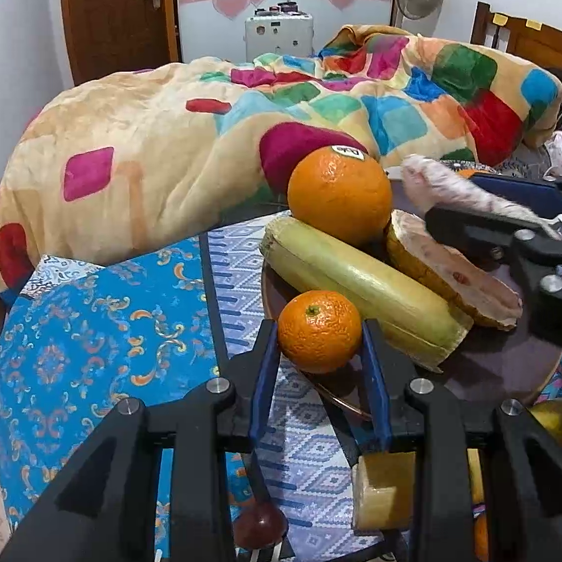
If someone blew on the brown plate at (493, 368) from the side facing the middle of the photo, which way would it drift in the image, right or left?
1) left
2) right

2)

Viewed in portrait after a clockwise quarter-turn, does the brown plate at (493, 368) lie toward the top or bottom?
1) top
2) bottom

2)

